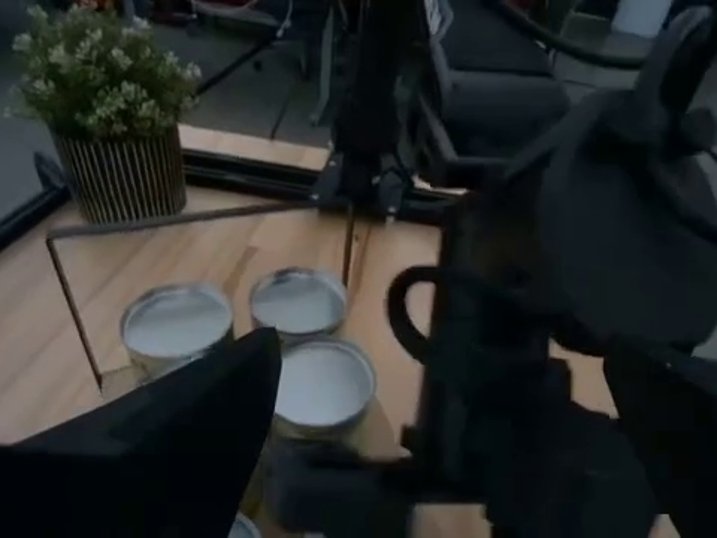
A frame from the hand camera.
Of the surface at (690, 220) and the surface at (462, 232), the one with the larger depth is the surface at (462, 232).
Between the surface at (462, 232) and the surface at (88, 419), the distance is 15.0 cm.
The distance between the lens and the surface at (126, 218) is 61.0 cm.
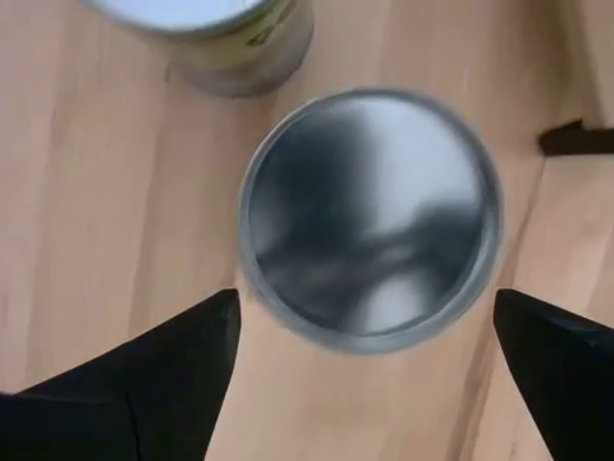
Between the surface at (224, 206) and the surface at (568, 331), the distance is 15.1 cm.
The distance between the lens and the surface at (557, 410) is 7.8 cm.
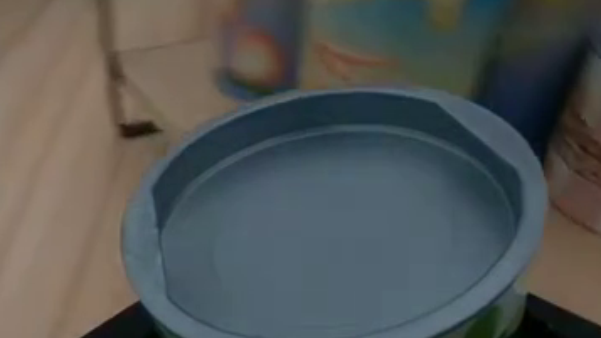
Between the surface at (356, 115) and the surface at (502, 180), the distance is 3.9 cm.
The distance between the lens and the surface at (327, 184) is 11.0 cm.
